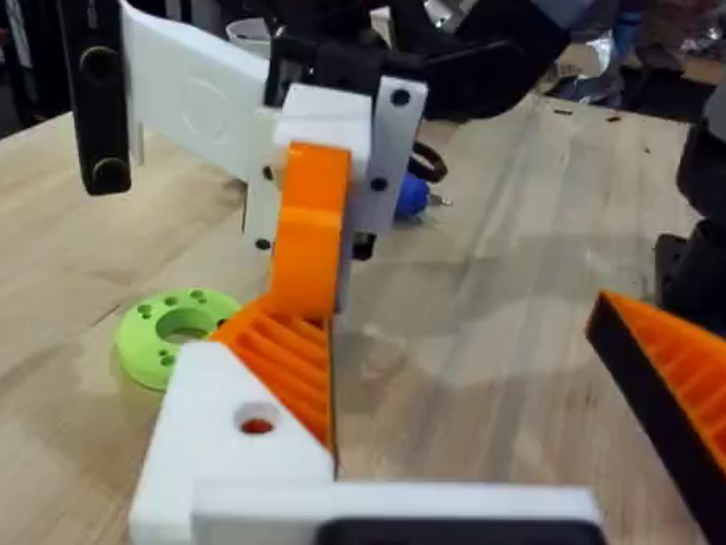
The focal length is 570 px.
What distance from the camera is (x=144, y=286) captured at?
0.445 m

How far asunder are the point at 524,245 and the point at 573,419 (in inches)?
8.32

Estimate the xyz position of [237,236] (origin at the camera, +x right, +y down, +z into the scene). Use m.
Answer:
(-0.115, -0.033, 0.518)

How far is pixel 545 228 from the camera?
58.3 centimetres

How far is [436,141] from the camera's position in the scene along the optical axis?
2.433 ft

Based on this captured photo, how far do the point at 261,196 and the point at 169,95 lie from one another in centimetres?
7.8

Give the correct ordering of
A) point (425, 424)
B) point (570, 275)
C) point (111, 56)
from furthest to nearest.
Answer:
point (570, 275) > point (425, 424) > point (111, 56)

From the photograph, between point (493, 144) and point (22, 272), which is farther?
point (493, 144)

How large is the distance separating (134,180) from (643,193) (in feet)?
1.842

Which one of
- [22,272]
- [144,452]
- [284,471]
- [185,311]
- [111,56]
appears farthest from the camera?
[22,272]

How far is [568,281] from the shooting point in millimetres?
511

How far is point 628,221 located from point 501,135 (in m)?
0.232

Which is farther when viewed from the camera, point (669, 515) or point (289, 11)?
point (669, 515)

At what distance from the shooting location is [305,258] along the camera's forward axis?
0.163 metres

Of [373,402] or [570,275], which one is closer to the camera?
[373,402]

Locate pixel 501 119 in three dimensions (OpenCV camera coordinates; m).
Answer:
(0.194, -0.216, 0.827)

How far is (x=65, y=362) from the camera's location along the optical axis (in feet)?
1.223

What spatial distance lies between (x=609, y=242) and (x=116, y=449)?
476 millimetres

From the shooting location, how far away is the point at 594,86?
1.060 meters

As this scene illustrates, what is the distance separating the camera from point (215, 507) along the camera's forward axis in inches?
4.84

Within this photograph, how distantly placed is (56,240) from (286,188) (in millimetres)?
400

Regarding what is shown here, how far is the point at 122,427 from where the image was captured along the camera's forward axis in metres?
0.335

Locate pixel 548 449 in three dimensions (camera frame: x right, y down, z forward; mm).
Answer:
(113, 108, 359)
